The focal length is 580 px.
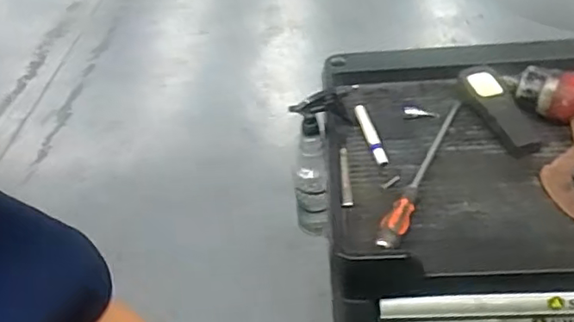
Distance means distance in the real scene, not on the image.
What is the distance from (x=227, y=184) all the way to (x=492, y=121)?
1.321m

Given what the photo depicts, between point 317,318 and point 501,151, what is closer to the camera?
point 501,151

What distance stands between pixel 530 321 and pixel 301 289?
1.080 metres

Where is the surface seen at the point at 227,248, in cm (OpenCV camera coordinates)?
(-20.6, 30.6, 201.9)

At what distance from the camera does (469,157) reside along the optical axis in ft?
2.857

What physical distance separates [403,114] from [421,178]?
0.496 ft

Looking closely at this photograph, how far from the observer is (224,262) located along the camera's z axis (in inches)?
79.07

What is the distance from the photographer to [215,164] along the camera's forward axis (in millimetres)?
2152

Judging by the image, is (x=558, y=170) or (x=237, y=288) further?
(x=237, y=288)

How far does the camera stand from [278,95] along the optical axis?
2.398 m

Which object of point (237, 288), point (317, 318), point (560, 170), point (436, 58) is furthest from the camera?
point (237, 288)

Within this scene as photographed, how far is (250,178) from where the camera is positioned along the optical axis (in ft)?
6.780

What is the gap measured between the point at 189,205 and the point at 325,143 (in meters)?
1.252

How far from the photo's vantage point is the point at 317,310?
5.870 ft

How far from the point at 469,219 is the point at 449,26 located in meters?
1.893

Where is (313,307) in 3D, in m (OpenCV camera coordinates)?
(0.082, 0.457, 1.794)

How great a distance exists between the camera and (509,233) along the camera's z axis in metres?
0.755

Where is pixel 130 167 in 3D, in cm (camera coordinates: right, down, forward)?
(-59.9, 2.5, 221.1)

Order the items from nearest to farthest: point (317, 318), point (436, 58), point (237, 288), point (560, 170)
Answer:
point (560, 170) < point (436, 58) < point (317, 318) < point (237, 288)

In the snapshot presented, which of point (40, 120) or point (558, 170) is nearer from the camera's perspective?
point (558, 170)

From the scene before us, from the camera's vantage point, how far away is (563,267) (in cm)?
71.6

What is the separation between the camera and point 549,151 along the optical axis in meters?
0.847

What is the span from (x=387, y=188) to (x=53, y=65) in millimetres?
1895
